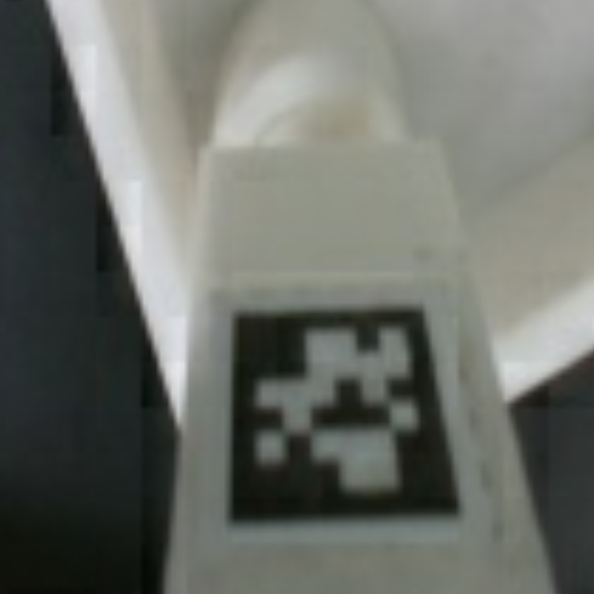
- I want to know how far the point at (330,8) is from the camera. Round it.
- It's roughly 15 centimeters from the lens.
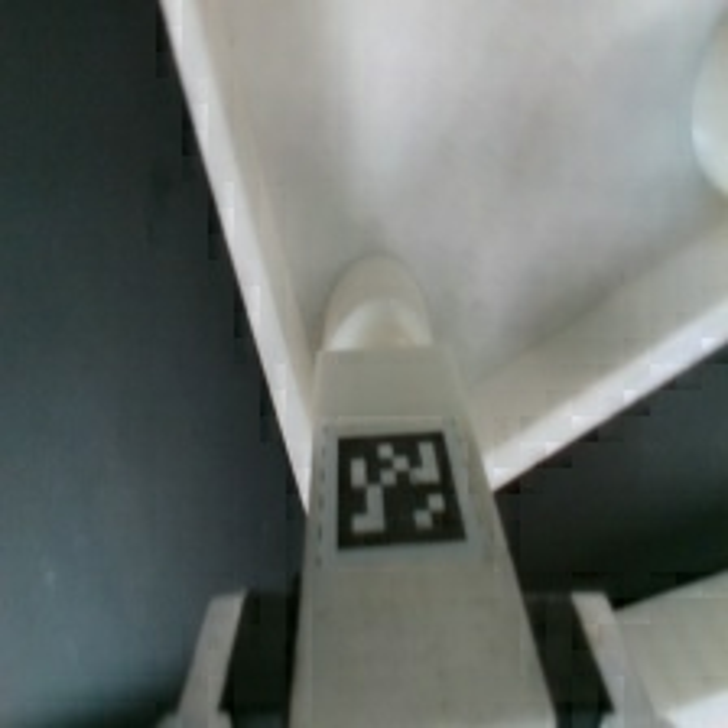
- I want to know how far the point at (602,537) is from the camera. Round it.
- It's roughly 18 centimeters from the lens.
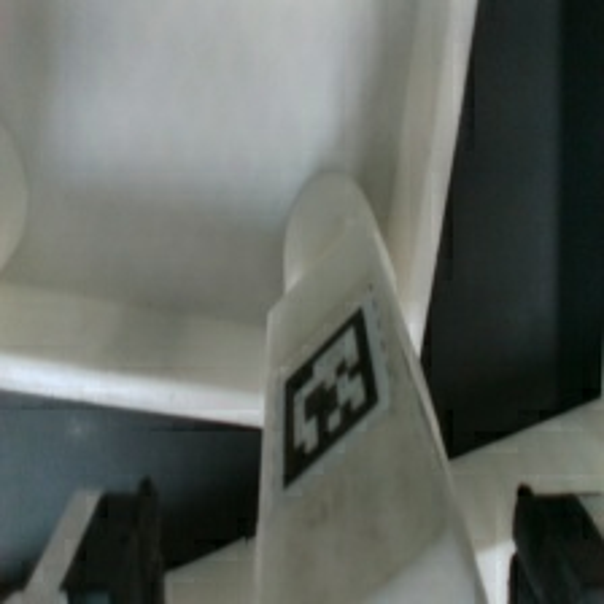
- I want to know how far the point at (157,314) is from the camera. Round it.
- It's roughly 15 centimeters from the lens.
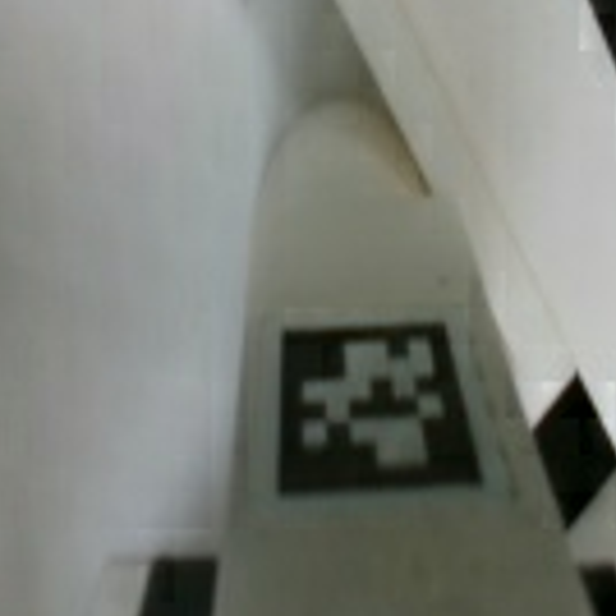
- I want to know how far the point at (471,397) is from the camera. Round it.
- It's roughly 7 centimeters from the lens.
